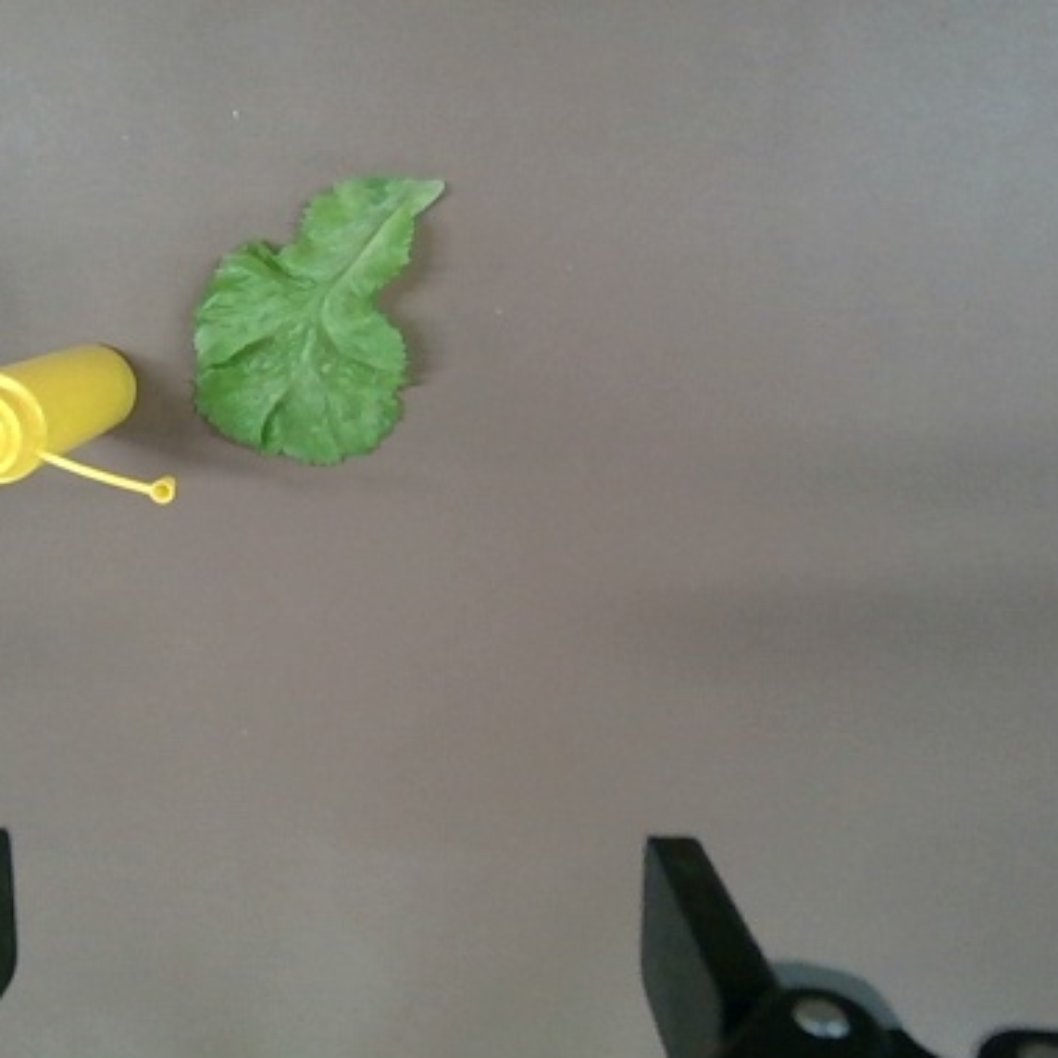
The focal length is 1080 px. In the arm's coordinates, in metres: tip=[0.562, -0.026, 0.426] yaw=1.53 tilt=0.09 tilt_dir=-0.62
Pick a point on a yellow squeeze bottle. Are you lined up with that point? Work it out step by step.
Yellow squeeze bottle: at (9, 423)
Going straight down, the gripper lands at: (421, 428)
Gap right in the picture ≈ -0.164 m
Gap up in the picture ≈ 0.026 m
Picture right, in the arm's axes = (cos(yaw), sin(yaw)) = (cos(1.53), sin(1.53)) = (0.041, 0.999)
Picture up, in the arm's axes = (-sin(yaw), cos(yaw)) = (-0.999, 0.041)
Move = gap right * picture right + gap up * picture up = -0.164 * (0.041, 0.999) + 0.026 * (-0.999, 0.041) = (-0.033, -0.163) m
Goal = tip + move = (0.562, -0.026) + (-0.033, -0.163) = (0.529, -0.189) m
Length of the move = sqrt((-0.033)^2 + (-0.163)^2) = 0.166 m
Lined up (within 0.02 m)? 0.166 >= 0.02, so no
